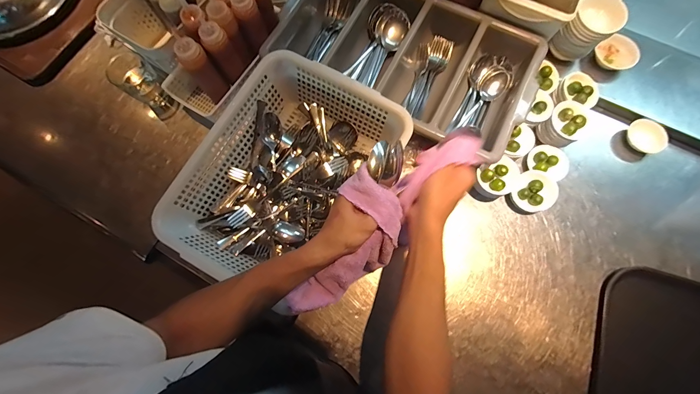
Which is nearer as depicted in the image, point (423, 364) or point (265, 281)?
point (423, 364)

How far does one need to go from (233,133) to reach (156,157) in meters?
0.226

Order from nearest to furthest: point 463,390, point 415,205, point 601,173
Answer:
point 415,205 < point 463,390 < point 601,173

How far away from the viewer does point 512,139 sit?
58.4 centimetres

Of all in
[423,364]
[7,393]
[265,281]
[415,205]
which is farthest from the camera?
[415,205]

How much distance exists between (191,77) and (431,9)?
526 mm

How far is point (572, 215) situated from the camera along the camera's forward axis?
584 millimetres

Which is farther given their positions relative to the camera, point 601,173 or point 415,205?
point 601,173

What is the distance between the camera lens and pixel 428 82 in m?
0.652

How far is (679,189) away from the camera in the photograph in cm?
58.8

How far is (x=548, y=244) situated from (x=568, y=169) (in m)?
0.153

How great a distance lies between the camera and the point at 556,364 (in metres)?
0.526

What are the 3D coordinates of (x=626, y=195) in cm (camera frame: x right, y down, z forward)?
(54.6, -0.3, 59.7)

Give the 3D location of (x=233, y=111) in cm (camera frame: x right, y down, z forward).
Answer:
(-20.6, -15.1, 53.3)

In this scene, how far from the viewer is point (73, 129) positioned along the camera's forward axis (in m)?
0.660

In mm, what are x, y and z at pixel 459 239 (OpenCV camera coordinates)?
(215, 84, 595)

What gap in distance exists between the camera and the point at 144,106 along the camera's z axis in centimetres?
67.4

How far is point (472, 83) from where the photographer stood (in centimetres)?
62.6

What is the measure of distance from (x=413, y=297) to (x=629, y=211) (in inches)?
20.27

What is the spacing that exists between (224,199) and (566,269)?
665 mm

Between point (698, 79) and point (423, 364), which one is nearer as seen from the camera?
point (423, 364)

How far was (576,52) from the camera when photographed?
0.621 meters

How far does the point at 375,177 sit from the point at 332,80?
0.241 meters
